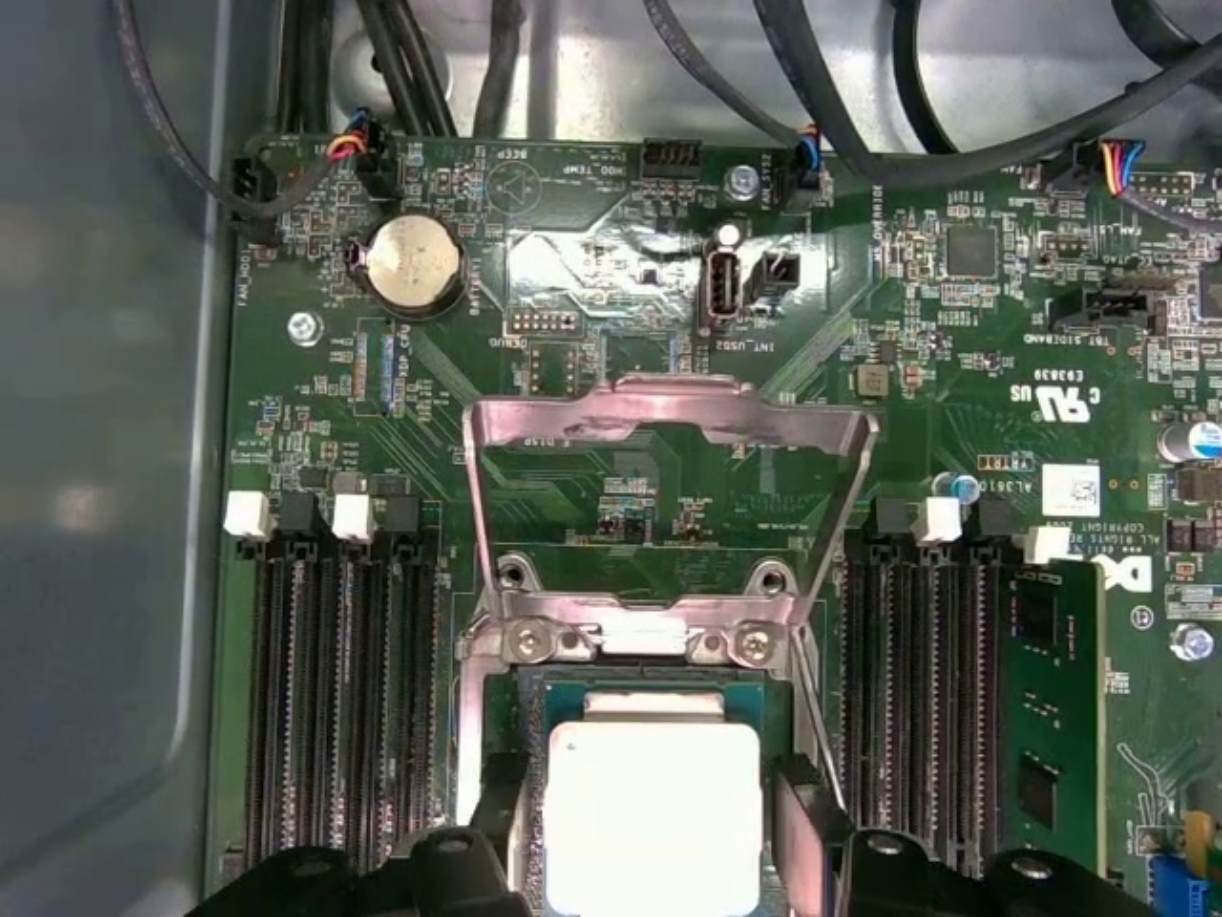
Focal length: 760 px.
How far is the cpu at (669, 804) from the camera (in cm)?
14.6
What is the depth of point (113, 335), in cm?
12.9
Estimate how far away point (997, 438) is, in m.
0.17
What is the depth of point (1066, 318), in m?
0.16
